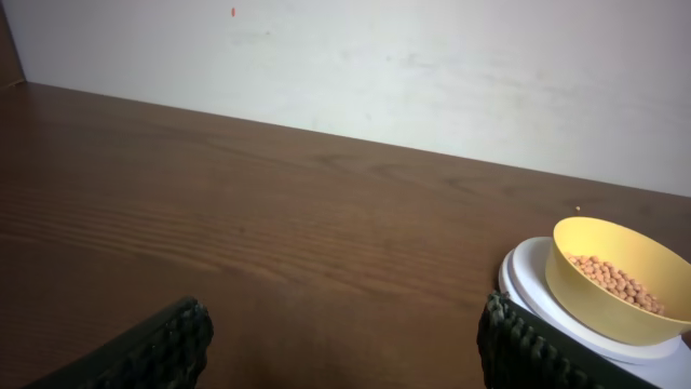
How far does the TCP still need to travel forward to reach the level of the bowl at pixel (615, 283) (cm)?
17.8 centimeters.
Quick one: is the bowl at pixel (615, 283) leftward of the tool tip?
No.
